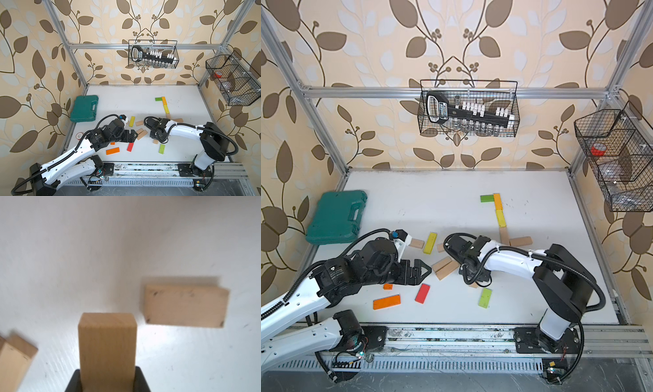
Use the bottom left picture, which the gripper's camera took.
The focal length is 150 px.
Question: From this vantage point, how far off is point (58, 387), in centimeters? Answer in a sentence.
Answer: In camera coordinates, point (58, 387) has a depth of 15.1 centimeters.

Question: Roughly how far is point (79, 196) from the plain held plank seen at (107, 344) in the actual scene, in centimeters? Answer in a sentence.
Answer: The plain held plank seen at (107, 344) lies at a distance from point (79, 196) of about 11.1 centimeters.

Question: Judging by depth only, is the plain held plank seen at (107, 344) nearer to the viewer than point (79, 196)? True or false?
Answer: true

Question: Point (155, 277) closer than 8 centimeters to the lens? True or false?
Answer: false

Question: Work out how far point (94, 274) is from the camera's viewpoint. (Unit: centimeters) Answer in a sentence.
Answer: Point (94, 274) lies at roughly 12.9 centimeters from the camera.

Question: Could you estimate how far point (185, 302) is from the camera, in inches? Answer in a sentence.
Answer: The z-distance from the camera to point (185, 302) is 5.0 inches.

